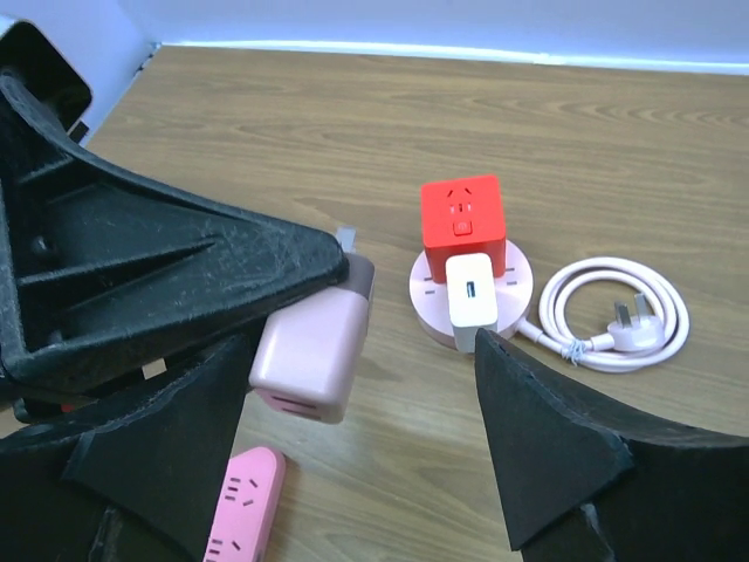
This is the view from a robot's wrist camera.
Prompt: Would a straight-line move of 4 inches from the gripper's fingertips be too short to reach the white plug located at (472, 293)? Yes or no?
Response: yes

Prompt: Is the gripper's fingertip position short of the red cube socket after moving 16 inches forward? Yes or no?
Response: no

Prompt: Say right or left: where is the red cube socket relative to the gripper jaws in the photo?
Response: right

